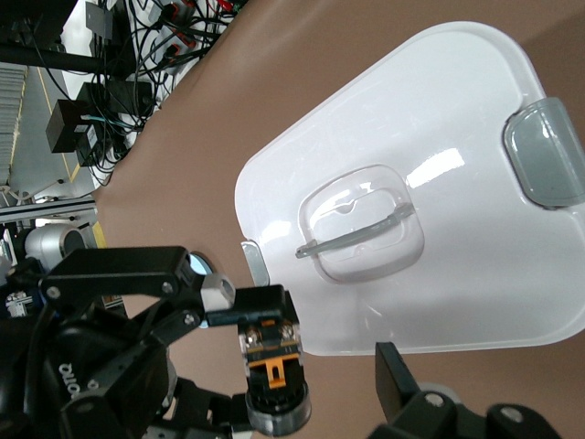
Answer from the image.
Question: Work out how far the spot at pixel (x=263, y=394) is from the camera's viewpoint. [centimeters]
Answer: Approx. 15 cm

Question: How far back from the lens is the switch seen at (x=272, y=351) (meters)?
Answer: Approx. 0.14 m

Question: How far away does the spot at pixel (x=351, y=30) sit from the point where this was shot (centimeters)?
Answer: Approx. 45 cm

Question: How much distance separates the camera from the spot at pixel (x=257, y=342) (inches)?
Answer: Approx. 5 in

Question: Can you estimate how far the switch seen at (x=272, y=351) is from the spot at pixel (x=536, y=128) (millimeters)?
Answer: Approx. 202 mm

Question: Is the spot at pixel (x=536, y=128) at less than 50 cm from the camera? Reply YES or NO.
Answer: YES

